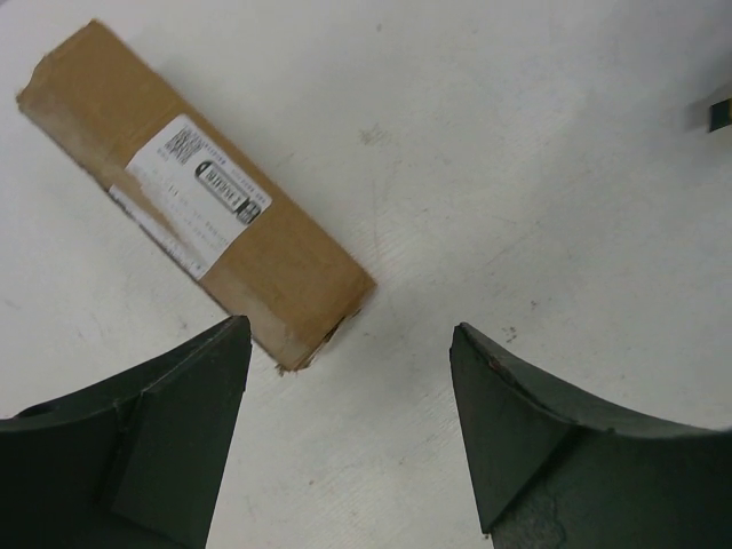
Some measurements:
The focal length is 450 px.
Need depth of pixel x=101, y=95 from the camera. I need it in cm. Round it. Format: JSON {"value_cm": 26}
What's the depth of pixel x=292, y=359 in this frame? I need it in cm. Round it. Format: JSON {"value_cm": 24}
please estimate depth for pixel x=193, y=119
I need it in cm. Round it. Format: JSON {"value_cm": 26}
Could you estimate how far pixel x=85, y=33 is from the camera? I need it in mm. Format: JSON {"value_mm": 262}
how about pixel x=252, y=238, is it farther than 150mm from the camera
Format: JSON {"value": true}
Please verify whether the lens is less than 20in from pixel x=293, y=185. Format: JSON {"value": true}
